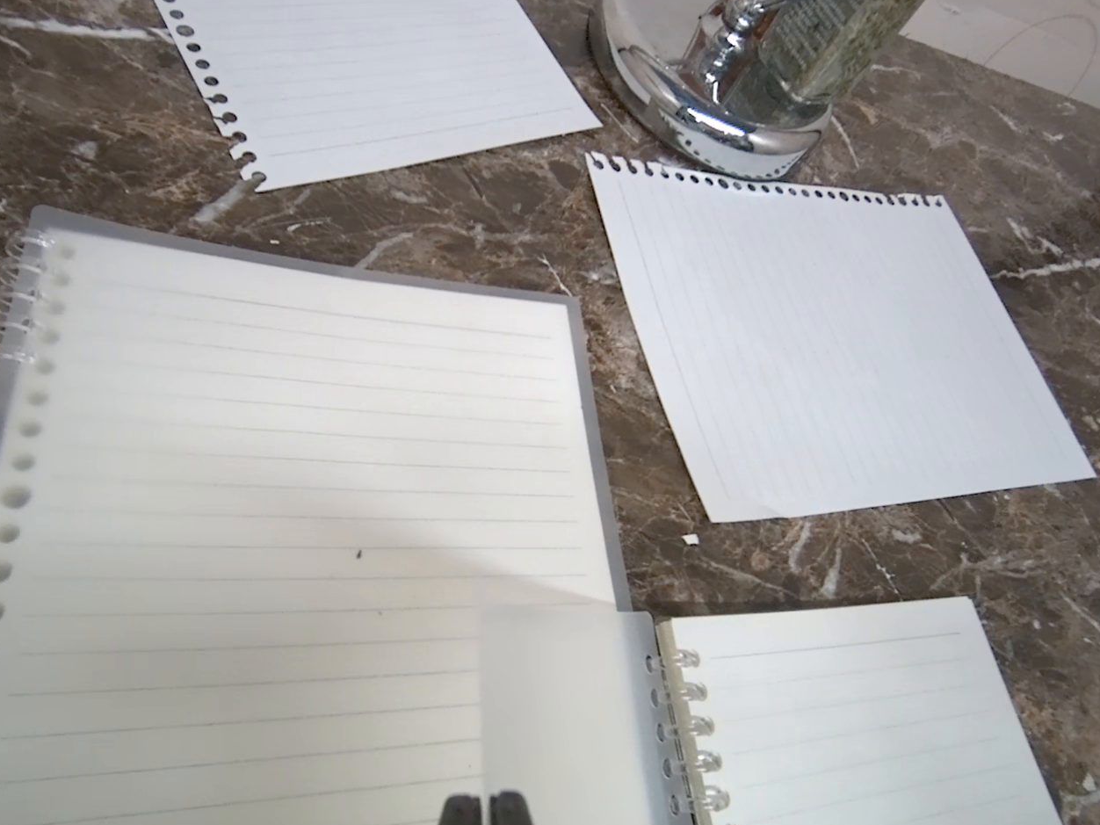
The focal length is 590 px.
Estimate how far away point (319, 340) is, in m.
0.20
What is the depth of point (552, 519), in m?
0.20
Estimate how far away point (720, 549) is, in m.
0.22
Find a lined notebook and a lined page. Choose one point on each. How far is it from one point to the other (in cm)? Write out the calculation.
Lined notebook: at (295, 455), depth ≈ 18.3 cm
Lined page: at (377, 67), depth ≈ 26.7 cm
Difference across the image ≈ 16.9 cm
Depth difference = 26.7 − 18.3 = 8.4 cm
Distance = √(difference across the image² + depth difference²) = √(16.9² + 8.4²) = 18.9 cm
